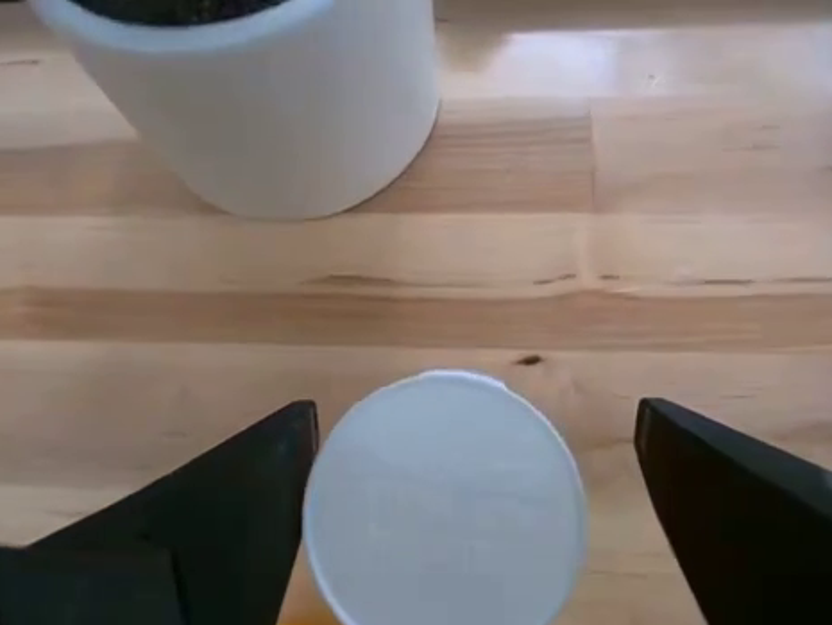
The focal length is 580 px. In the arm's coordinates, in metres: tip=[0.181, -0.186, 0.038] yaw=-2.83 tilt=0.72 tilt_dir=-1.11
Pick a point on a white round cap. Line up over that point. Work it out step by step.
White round cap: at (444, 509)
Where the gripper would land: (491, 424)
Gap right in the picture ~ -0.008 m
Gap up in the picture ~ -0.015 m
Picture right, in the arm's axes = (cos(yaw), sin(yaw)) = (cos(-2.83), sin(-2.83)) = (-0.952, -0.307)
Picture up, in the arm's axes = (-sin(yaw), cos(yaw)) = (0.307, -0.952)
Move = gap right * picture right + gap up * picture up = -0.008 * (-0.952, -0.307) + (-0.015) * (0.307, -0.952) = (0.003, 0.017) m
New position = tip + move = (0.181, -0.186) + (0.003, 0.017) = (0.184, -0.169) m
Distance to move = sqrt(0.003**2 + 0.017**2) = 0.017 m
Lined up already (within 0.02 m)? 0.017 < 0.02, so yes
